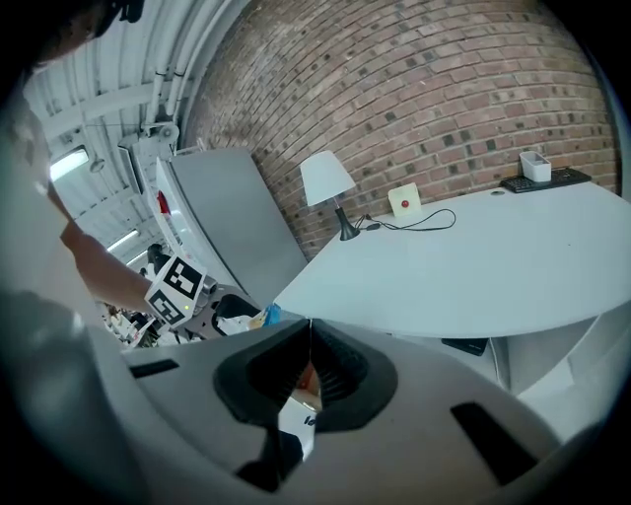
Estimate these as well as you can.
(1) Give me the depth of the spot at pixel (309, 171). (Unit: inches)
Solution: 20.5 inches
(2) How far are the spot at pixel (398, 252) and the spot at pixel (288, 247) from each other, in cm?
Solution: 74.5 centimetres
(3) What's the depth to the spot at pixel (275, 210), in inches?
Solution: 37.9 inches
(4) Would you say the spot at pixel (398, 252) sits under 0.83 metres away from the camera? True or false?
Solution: True
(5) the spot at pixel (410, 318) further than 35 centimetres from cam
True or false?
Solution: False
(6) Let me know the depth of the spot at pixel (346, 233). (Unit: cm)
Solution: 63.4 centimetres
